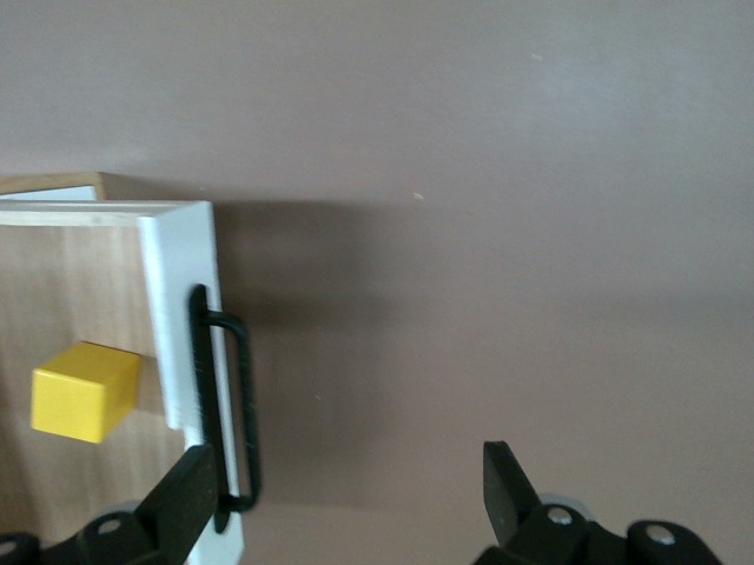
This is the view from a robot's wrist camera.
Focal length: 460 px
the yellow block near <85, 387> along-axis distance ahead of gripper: 0.155 metres
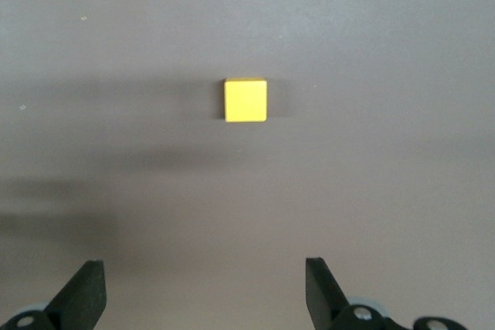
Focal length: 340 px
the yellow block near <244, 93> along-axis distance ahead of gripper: 0.281 metres
